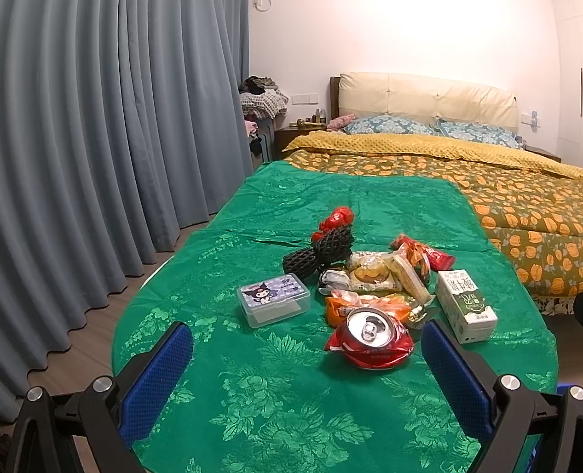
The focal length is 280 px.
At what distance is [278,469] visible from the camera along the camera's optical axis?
0.189 meters

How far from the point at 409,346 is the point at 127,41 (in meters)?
1.681

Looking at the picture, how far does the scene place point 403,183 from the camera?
825mm

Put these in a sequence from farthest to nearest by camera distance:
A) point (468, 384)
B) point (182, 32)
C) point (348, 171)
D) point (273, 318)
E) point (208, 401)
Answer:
point (182, 32) > point (348, 171) > point (273, 318) > point (208, 401) > point (468, 384)

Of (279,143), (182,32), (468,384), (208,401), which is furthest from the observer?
(279,143)

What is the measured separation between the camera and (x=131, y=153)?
4.119 ft

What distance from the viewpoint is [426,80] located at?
195.5cm

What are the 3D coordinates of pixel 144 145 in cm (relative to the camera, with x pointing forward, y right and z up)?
(129.9, -78.2, 48.9)

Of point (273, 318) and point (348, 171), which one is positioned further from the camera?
point (348, 171)

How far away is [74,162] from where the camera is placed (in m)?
0.937

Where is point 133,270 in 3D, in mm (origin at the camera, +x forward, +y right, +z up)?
(1355, -860, -173)

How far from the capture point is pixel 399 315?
1.038 feet

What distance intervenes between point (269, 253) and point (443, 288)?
31.5cm

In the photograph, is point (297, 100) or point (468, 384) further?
point (297, 100)

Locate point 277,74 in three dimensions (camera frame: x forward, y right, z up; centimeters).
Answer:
(245.2, -15.5, 159.4)

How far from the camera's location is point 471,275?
1.359 ft

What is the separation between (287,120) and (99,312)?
91.71 inches

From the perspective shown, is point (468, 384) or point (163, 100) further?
point (163, 100)

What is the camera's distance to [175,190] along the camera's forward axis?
1657 mm

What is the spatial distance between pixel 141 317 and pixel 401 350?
14.63 inches

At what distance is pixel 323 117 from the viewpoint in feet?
8.205

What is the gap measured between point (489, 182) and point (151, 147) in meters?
1.607

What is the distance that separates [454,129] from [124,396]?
242.2 centimetres
